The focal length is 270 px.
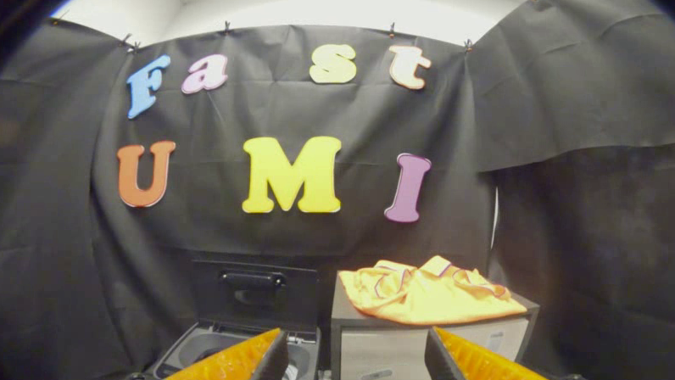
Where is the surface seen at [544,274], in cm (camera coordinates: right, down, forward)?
(67.5, 29.3, 65.8)

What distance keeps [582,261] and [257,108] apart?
1.26 meters

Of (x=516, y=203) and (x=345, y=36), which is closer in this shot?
(x=516, y=203)

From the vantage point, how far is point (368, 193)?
990mm

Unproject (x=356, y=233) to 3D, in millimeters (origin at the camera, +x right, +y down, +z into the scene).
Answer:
(68, 181, 980)

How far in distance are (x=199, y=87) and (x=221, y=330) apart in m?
1.06

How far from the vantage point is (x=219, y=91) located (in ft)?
3.25

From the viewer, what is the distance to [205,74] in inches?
38.90

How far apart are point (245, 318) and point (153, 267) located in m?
0.61

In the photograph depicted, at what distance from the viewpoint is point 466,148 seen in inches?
39.50

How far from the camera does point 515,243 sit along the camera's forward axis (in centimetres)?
83.4

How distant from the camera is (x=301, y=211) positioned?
97.8cm

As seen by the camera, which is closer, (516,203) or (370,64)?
(516,203)

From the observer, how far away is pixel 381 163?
1.00 metres

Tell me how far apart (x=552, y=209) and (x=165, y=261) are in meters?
1.47

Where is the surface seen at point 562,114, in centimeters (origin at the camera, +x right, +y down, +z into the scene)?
(63.4, -28.7, 55.9)

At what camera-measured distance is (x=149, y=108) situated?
978mm

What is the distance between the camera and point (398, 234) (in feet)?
3.24

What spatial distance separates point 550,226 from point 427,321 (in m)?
0.63

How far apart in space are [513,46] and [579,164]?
0.57m

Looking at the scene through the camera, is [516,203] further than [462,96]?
No
